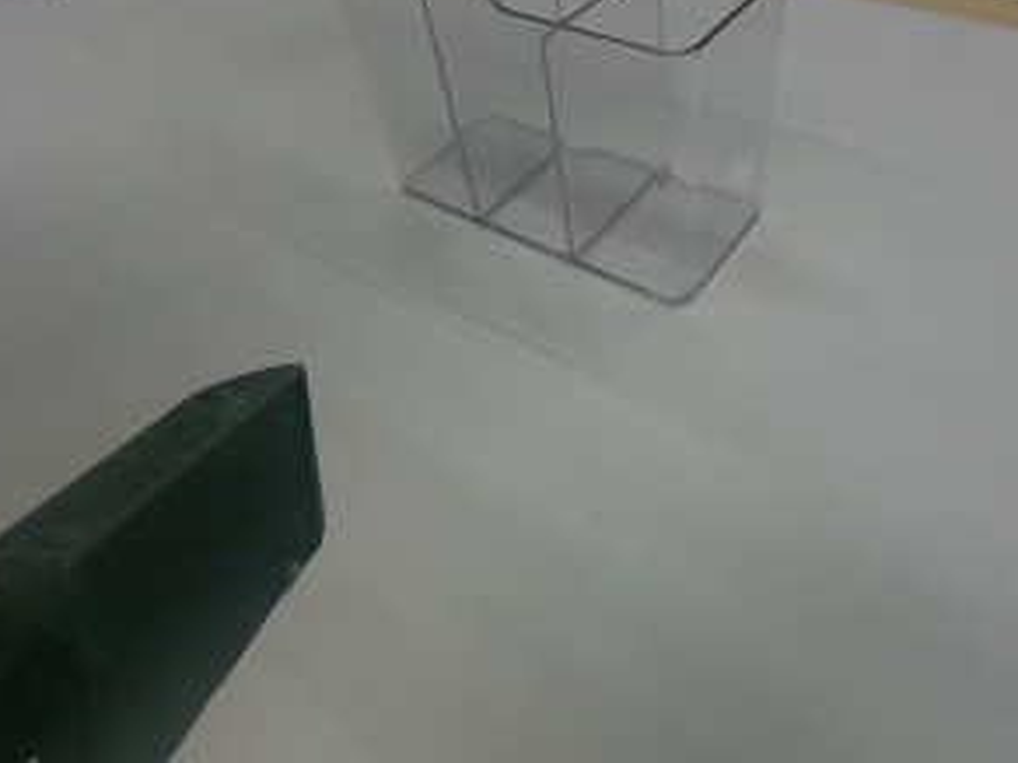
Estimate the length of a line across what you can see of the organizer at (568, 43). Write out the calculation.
Physical size ≈ 13.1 cm
Opposite edges: (379, 112), (771, 112)
Size in pixels = 771 - 379 = 392 px
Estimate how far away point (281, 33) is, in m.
0.385
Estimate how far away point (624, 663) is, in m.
0.172
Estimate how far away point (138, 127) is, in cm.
33.4
